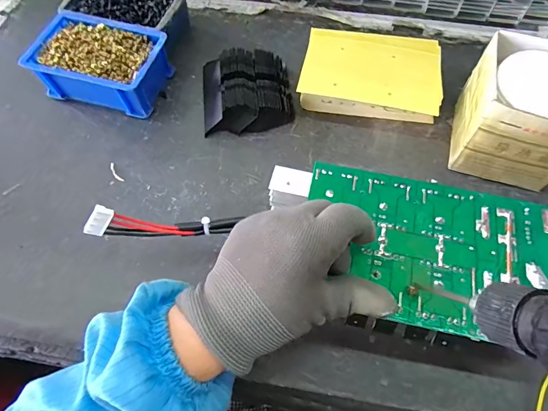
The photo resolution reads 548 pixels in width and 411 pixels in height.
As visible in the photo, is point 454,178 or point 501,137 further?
point 454,178

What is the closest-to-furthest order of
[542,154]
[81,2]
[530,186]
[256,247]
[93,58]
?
[256,247]
[542,154]
[530,186]
[93,58]
[81,2]

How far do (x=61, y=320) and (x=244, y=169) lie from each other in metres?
0.239

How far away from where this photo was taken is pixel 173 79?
1.668 feet

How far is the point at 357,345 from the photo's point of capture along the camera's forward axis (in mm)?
339

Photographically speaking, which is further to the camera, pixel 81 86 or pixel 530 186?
pixel 81 86

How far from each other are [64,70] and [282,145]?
27.2cm

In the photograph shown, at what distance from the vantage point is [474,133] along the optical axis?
370 millimetres

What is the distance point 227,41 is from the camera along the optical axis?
547mm

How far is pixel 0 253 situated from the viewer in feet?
1.287

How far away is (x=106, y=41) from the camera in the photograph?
46.4 centimetres

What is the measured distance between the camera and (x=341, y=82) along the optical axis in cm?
43.6

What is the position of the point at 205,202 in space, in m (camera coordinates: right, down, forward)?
(-0.077, -0.003, 0.418)

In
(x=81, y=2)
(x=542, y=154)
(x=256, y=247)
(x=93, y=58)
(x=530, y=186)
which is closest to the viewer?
(x=256, y=247)

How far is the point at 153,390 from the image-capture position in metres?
0.206

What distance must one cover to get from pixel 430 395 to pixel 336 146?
0.282m

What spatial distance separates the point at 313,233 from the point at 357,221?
0.036m

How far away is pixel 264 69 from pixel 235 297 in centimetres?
33.5

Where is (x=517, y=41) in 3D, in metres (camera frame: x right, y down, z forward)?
(0.257, -0.173, 0.373)

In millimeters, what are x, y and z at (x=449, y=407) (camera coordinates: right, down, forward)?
(153, 176, 311)

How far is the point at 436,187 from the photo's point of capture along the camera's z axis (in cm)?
31.7

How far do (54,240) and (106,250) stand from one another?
2.08 inches

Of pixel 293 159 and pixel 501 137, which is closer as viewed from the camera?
pixel 501 137
